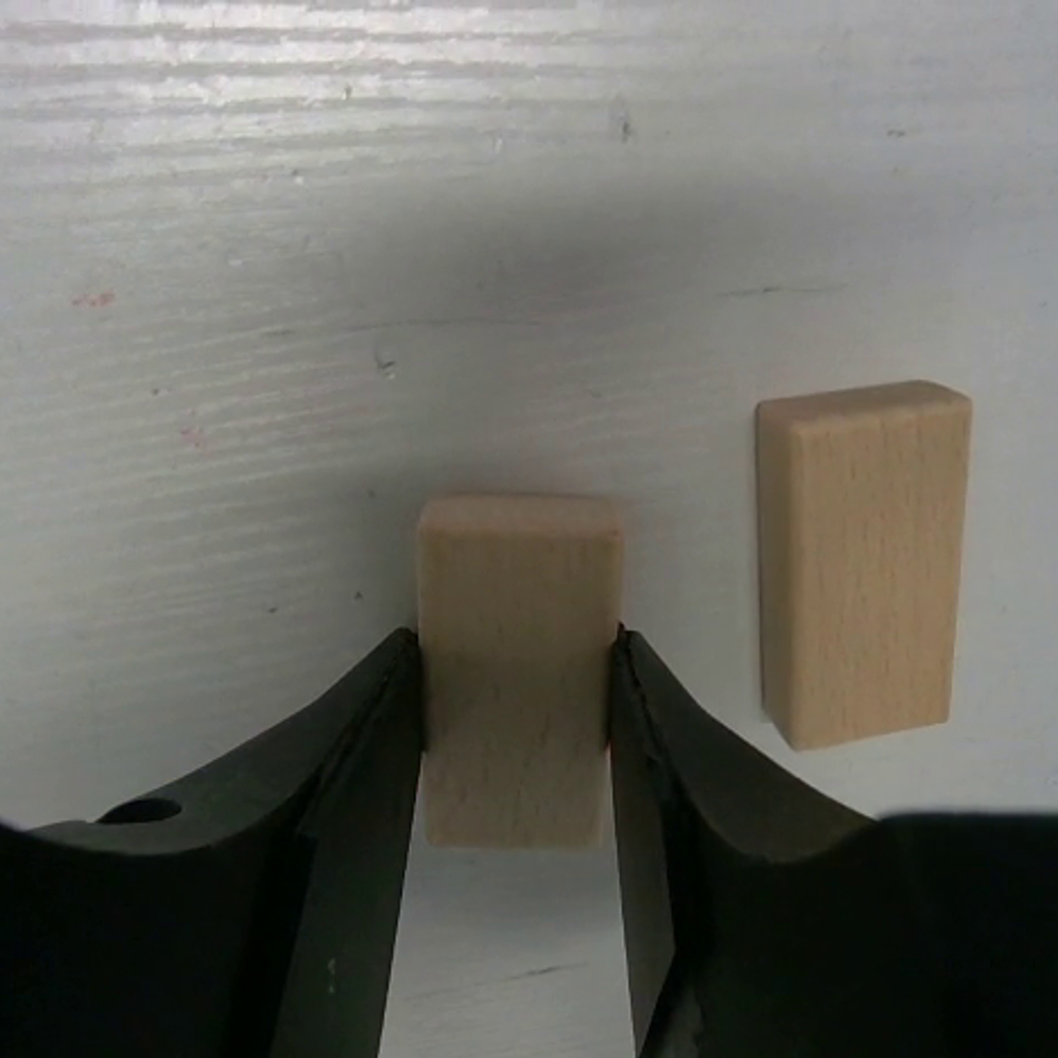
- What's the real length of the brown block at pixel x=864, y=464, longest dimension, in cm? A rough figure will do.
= 6
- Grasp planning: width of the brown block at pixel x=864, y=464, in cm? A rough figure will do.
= 3
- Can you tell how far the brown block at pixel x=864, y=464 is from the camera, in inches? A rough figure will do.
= 5
